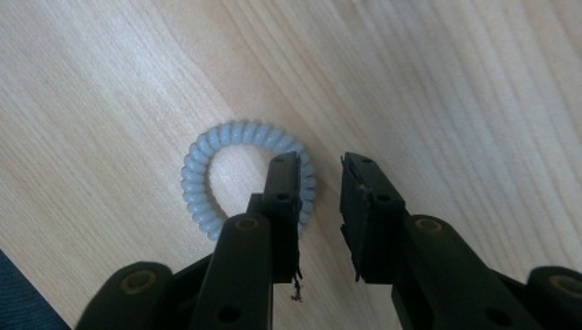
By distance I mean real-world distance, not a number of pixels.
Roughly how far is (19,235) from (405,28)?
179 millimetres

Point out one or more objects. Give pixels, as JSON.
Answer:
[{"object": "pale blue-grey spiral coil ring", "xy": [240, 179]}]

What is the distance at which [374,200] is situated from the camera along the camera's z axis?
75 millimetres

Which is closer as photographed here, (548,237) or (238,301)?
(238,301)

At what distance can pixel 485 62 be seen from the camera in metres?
0.115

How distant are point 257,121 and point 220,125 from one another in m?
0.015

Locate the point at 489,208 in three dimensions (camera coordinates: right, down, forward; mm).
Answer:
(84, 18, 125)

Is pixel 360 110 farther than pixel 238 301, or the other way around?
pixel 360 110

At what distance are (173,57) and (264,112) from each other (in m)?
0.040

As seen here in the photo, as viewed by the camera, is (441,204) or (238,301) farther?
(441,204)

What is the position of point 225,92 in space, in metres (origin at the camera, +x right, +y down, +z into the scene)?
(-0.025, -0.028, 0.117)

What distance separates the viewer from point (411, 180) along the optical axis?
0.403 feet

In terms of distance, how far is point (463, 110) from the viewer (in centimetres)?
11.8

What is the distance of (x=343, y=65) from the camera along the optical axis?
11.5 cm

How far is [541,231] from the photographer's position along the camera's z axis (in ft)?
0.417

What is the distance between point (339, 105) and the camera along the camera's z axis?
0.386 feet

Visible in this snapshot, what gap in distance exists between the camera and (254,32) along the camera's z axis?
0.370 feet

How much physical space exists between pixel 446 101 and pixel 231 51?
0.086 metres
